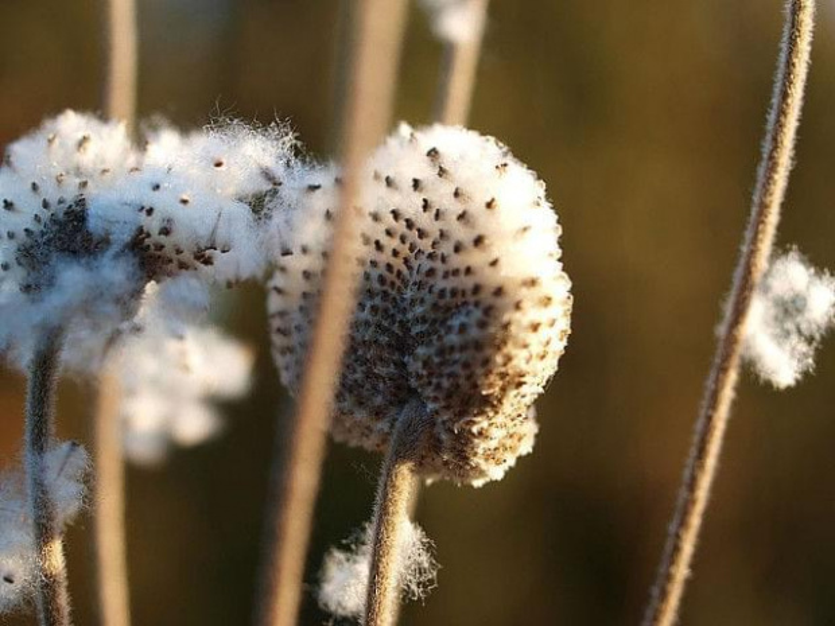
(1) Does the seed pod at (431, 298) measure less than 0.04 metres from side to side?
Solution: Yes
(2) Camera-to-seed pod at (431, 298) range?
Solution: The seed pod at (431, 298) is at a depth of 0.103 metres.
